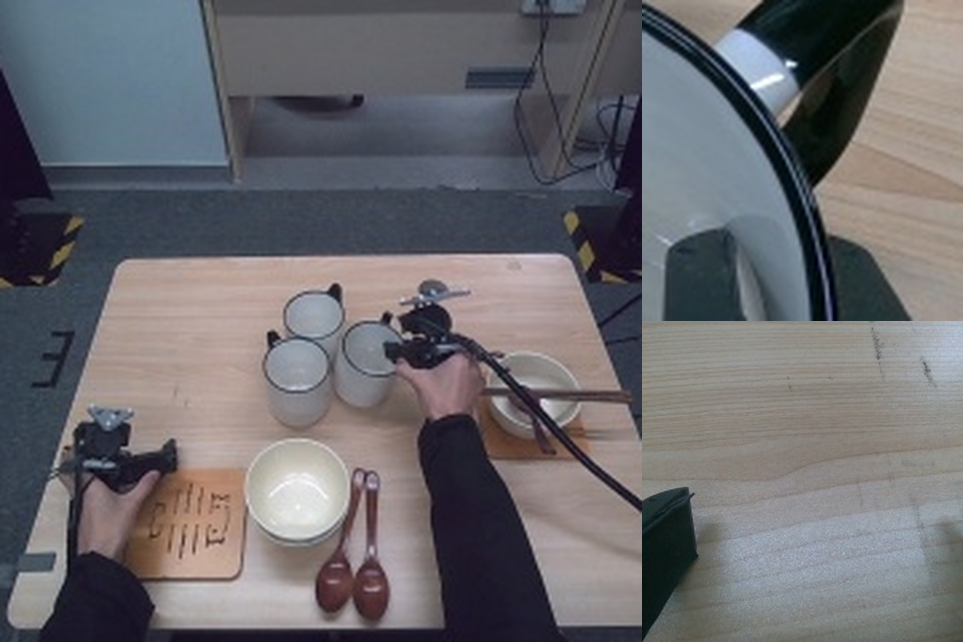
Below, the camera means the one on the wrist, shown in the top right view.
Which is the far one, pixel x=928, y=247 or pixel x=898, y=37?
pixel x=898, y=37
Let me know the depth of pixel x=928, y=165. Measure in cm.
19.1 cm
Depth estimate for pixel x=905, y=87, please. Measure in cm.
20.5 cm
